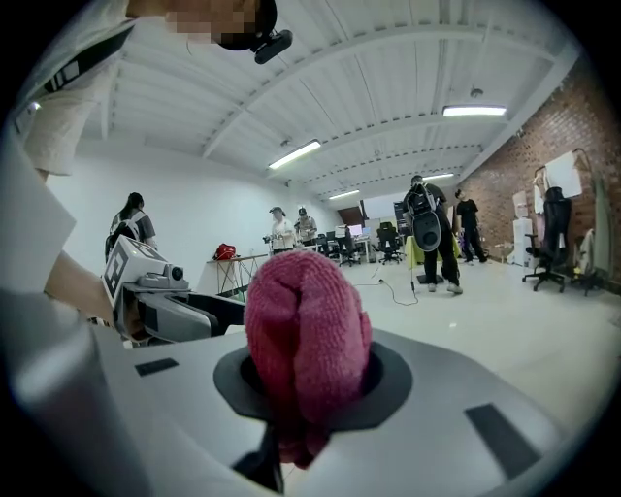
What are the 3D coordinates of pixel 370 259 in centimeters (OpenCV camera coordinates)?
(175.2, 33.8, 447.3)

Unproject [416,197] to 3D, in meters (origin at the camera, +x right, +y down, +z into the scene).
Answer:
(1.291, -0.655, 1.584)

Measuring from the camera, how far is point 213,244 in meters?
2.383

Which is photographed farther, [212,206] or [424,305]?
[212,206]

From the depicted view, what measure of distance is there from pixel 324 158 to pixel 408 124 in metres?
2.080

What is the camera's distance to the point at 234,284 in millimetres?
2625

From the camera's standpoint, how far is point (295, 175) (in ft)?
13.464

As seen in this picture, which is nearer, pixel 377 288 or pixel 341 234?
pixel 377 288

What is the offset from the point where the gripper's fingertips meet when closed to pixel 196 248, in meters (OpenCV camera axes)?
(-2.014, -0.054, 1.992)

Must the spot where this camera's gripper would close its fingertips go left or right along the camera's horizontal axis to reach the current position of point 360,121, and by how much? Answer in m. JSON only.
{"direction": "right", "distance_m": 0.843}

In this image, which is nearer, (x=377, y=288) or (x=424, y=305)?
(x=424, y=305)

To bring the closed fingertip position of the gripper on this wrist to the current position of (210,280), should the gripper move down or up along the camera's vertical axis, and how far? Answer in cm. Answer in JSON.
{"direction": "down", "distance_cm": 49.9}

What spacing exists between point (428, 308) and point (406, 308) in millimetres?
246

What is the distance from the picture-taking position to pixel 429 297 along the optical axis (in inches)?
58.70

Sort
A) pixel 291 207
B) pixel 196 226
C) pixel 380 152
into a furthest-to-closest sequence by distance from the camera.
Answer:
pixel 291 207, pixel 380 152, pixel 196 226

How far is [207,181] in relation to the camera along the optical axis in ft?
7.504

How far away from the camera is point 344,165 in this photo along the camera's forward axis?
3823 mm

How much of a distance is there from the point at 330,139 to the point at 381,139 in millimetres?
1169

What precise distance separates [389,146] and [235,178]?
3691 mm

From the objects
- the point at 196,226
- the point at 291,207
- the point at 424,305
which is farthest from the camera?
the point at 291,207

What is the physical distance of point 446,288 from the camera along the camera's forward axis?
157.5 centimetres

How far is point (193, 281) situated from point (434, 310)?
3.354 meters

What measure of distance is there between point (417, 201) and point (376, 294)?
1.366m

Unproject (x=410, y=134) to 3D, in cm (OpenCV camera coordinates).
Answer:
(208.9, -249.9, 235.6)

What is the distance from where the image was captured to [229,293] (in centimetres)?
252.2

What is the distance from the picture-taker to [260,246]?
3.334 metres

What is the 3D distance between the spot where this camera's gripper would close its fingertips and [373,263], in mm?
4453
